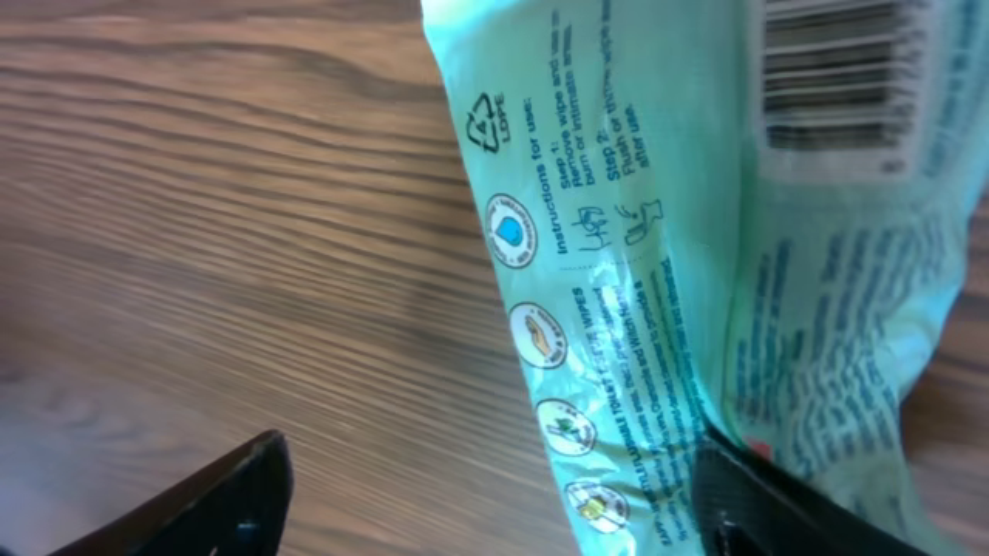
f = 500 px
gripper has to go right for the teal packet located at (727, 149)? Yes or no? yes
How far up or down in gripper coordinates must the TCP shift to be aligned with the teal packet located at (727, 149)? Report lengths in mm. up 56 millimetres
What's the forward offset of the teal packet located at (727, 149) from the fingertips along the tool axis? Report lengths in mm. 11 millimetres
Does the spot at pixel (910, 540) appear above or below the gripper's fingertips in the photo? below
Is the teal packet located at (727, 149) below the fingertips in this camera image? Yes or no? no
